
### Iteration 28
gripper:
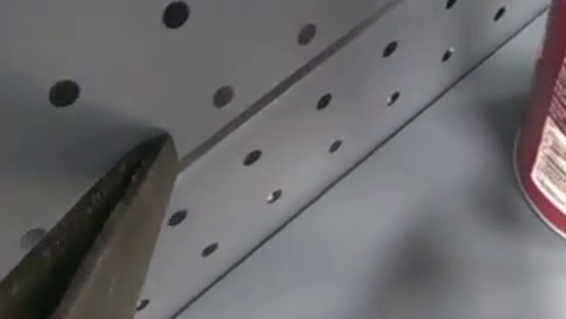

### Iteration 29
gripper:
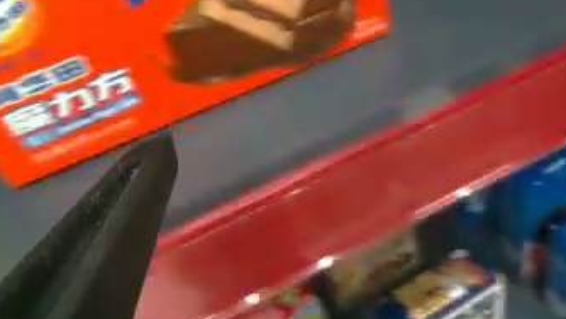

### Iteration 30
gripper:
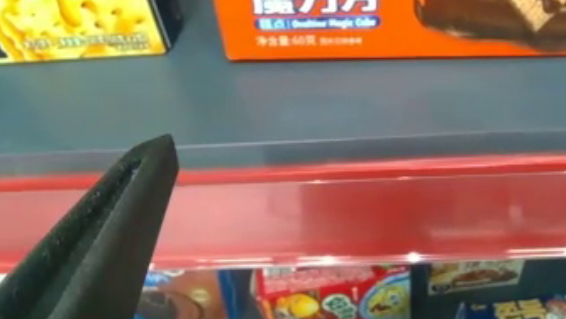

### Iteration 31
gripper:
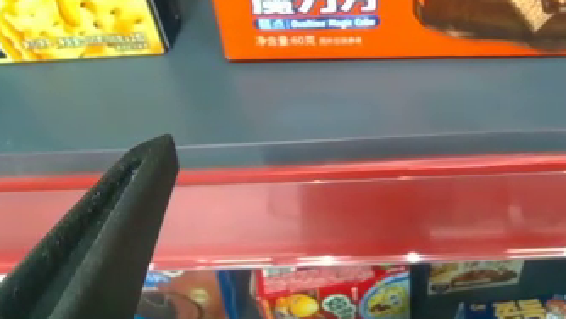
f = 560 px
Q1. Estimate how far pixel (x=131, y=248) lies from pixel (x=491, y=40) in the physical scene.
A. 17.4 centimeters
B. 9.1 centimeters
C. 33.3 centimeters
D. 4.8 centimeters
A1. A

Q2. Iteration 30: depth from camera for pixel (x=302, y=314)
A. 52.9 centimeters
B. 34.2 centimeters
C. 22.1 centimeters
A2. A

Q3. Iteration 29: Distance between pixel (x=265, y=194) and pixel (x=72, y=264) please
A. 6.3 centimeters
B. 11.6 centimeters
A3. B

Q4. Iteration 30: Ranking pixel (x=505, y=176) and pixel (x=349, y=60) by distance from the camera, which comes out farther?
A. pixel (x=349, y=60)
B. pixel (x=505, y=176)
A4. A

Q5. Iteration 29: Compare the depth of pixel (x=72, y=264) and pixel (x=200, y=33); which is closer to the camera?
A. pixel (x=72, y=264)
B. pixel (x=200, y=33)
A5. A

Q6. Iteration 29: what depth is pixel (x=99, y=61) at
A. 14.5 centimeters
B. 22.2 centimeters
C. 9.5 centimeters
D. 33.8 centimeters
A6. B

